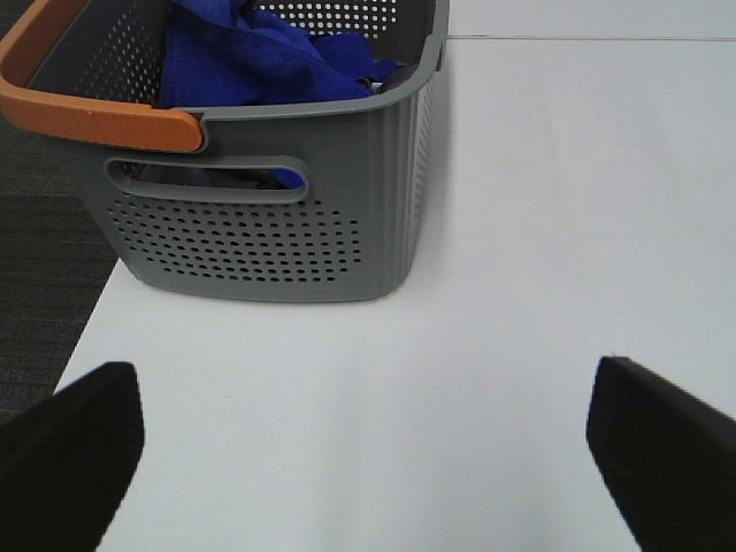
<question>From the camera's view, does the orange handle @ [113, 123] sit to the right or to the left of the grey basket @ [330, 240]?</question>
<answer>Left</answer>
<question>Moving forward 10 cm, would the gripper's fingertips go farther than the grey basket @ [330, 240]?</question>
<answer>No</answer>
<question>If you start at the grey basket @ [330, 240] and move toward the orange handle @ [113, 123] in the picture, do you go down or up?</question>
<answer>Up</answer>
